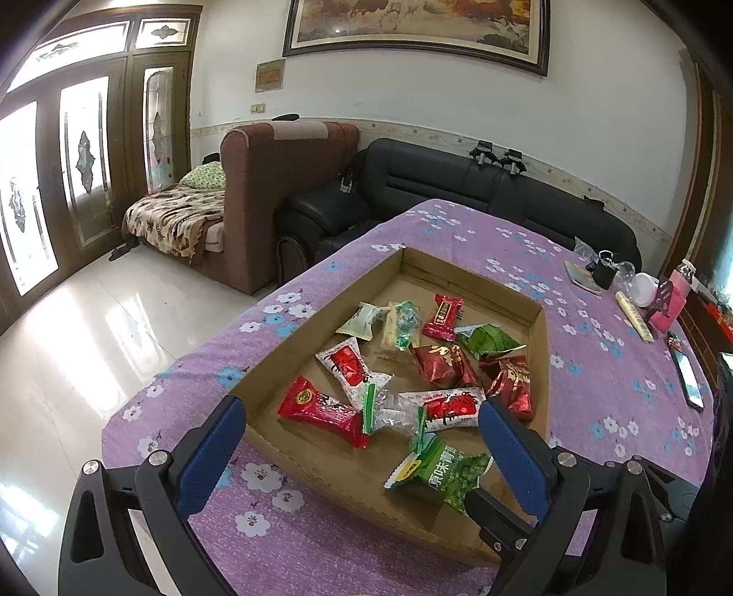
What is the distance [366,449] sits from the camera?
0.598 ft

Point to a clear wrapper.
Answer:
(390,413)

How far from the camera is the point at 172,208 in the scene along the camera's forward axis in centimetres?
155.4

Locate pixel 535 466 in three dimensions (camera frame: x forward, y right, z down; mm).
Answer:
(62, 51, 44)

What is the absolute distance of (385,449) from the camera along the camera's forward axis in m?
0.184

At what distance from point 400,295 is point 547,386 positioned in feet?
0.650

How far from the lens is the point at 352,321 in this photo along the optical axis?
26.6 cm

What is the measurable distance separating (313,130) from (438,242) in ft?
3.980

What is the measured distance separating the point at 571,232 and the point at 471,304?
53.92 inches

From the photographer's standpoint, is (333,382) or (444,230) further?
(444,230)

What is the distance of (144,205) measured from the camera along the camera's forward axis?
1647mm

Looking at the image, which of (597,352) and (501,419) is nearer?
(501,419)

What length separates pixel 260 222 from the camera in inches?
49.74

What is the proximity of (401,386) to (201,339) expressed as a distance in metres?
1.303

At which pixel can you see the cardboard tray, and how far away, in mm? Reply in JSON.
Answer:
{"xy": [543, 339], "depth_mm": 257}

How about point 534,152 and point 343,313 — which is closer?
point 343,313

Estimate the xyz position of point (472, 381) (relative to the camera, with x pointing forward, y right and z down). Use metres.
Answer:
(0.210, 0.088, 0.052)

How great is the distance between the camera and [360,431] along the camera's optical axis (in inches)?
7.00

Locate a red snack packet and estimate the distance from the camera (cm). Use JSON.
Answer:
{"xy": [321, 411], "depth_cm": 18.6}

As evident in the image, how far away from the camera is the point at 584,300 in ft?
1.337
